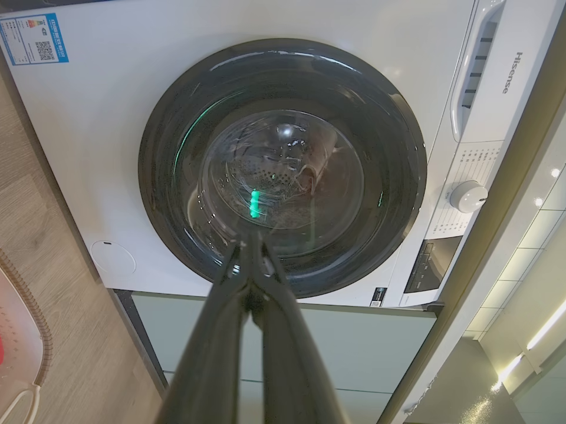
Operator: How much depth separates point (x=292, y=62) from point (x=91, y=381)?
Robot: Looks like 344 mm.
Operator: Measure how much further back point (x=177, y=337) is relative to point (x=226, y=145).
Robot: 358 mm more distance.
Operator: What's the depth of point (x=52, y=177) in this frame?
Robot: Its depth is about 558 mm.
Operator: i need the depth for point (x=410, y=181)
Robot: Point (x=410, y=181) sits about 468 mm away.
Operator: What distance is point (x=80, y=174) from the camera at?
Robot: Point (x=80, y=174) sits about 523 mm away.
Operator: Kindly provide the distance between point (x=410, y=181) and point (x=177, y=337).
Robot: Looks like 767 mm.
Operator: Please give distance of point (x=91, y=381) from point (x=80, y=174).
Robot: The distance is about 575 mm.
